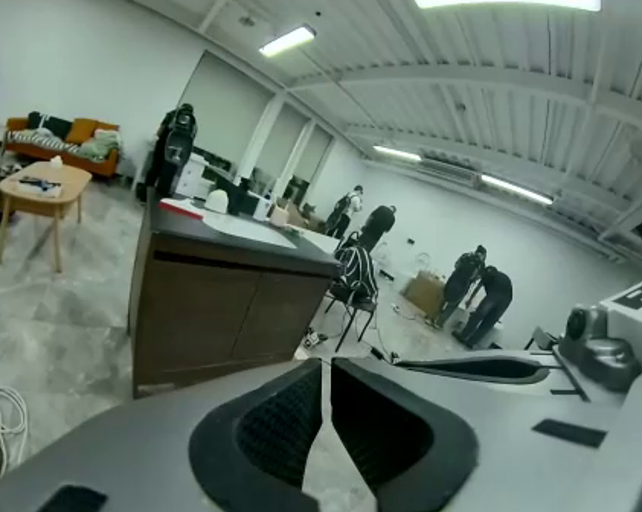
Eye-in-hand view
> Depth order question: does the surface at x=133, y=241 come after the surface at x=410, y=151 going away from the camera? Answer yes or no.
No.
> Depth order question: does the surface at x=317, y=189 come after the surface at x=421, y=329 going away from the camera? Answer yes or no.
Yes.
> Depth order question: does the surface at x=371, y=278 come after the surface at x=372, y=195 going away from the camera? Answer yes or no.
No.
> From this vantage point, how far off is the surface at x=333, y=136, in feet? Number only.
16.4
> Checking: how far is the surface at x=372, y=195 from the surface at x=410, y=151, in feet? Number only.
4.9
